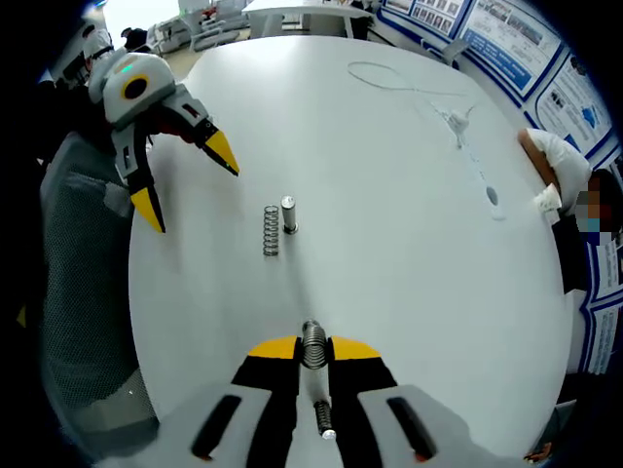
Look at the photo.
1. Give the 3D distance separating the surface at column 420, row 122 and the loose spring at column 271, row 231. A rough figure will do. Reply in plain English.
Best guess: 34 centimetres.
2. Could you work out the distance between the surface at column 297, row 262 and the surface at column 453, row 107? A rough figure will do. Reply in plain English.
Somewhere around 54 centimetres.
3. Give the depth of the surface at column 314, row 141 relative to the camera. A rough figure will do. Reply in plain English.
I'd estimate 26 centimetres.
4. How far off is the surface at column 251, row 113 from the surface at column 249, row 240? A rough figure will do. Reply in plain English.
roughly 21 centimetres
